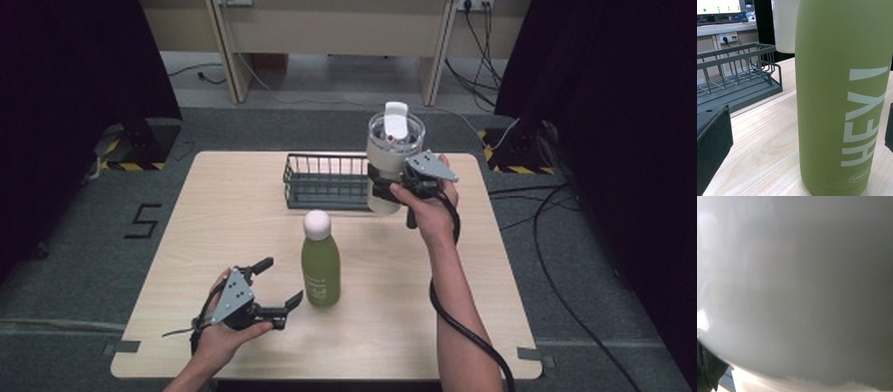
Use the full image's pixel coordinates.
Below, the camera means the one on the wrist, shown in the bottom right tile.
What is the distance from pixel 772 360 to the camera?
0.212 ft

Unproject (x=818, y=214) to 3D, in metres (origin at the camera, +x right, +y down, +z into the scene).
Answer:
(0.006, -0.021, 0.047)

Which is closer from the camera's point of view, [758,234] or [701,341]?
[758,234]

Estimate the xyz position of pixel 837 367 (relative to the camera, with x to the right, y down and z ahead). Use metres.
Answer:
(0.015, 0.025, 0.060)

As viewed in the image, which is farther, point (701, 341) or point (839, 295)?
point (701, 341)

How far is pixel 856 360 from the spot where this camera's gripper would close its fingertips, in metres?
0.056

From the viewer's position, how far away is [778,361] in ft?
0.209

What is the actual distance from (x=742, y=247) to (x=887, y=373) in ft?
0.210

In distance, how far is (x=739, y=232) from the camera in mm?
52

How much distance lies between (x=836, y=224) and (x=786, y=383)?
2.32 inches

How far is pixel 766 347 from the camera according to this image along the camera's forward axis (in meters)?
0.063

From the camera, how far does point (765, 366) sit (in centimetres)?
6.7

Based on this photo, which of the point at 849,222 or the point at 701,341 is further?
the point at 701,341

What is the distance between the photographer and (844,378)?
0.062 m

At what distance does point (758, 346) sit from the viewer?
0.209ft

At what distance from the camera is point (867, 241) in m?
0.047

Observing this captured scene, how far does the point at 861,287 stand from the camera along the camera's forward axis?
5.1 cm

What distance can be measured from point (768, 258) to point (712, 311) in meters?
0.031

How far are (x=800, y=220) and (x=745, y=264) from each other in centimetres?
2.1

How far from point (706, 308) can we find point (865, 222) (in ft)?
0.198

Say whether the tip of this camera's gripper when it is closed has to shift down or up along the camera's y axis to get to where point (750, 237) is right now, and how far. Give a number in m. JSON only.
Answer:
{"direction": "up", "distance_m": 0.025}

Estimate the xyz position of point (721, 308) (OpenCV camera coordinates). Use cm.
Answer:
(-2.5, 0.5, 6.3)

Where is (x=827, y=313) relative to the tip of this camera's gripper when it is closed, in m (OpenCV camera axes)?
(-0.004, -0.003, -0.058)
